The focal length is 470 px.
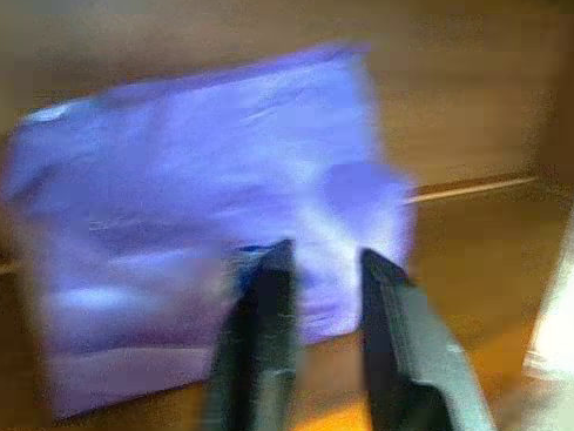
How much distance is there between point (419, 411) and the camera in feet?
0.242

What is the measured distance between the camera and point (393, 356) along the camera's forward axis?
7.6cm

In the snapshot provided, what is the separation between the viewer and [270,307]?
8.4 centimetres

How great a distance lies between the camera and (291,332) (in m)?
0.080

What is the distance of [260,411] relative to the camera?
67 millimetres

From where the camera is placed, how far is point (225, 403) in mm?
69

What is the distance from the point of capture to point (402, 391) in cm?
7.3
